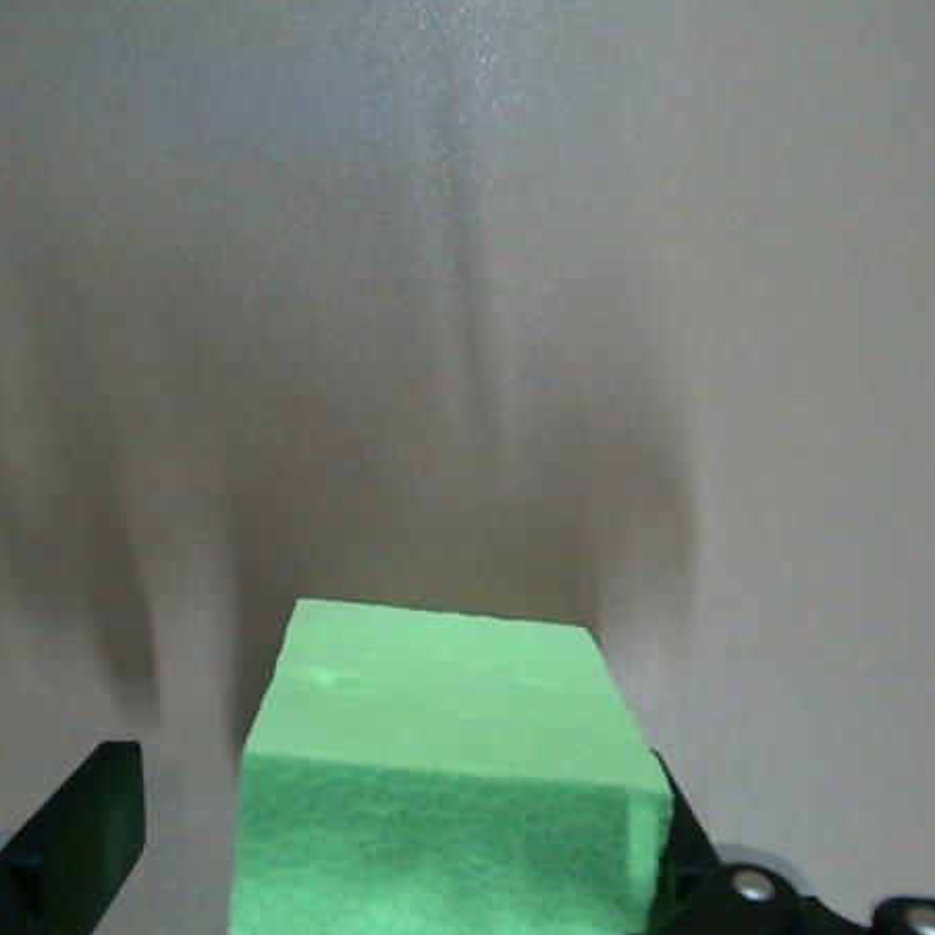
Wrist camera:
does the tool need to go right to center on the small matte green foam cube
Return JSON.
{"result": true}
Is moving up or moving down in the wrist cam view what aims the gripper at the small matte green foam cube? Return JSON.
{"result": "up"}
